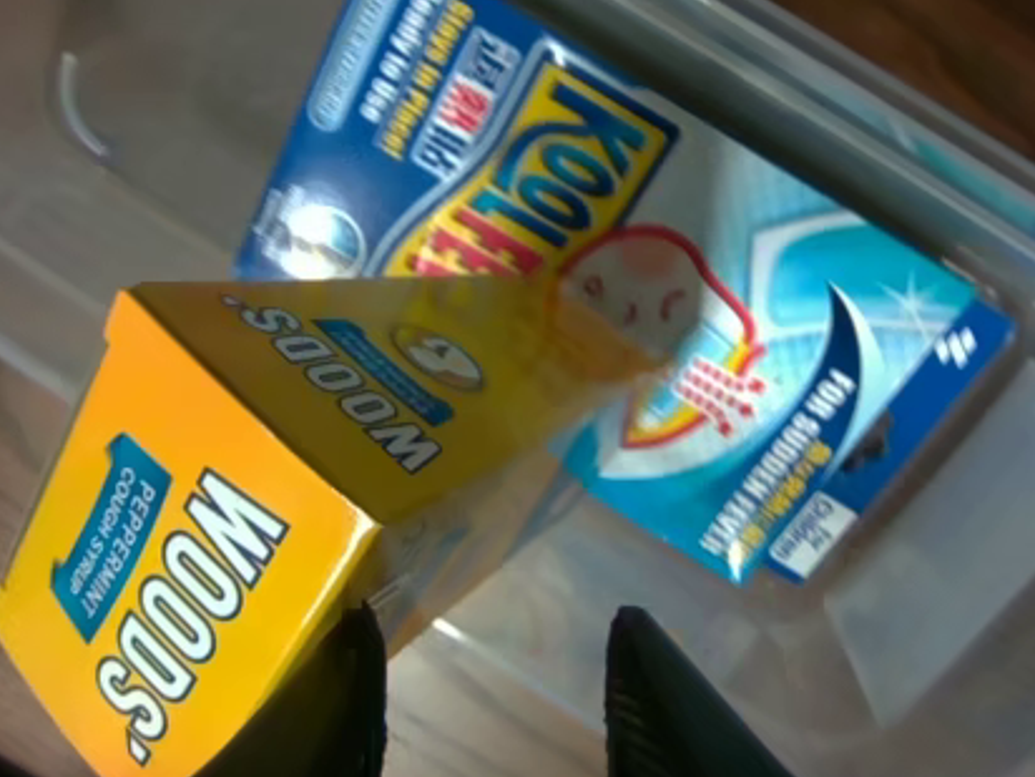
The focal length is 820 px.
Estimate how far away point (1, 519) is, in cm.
30.6
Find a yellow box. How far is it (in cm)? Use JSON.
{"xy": [305, 466], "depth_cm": 8.8}
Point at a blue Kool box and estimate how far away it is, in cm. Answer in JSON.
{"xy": [488, 159], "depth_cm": 20.8}
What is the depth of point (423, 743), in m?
0.30
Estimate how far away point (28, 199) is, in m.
0.27
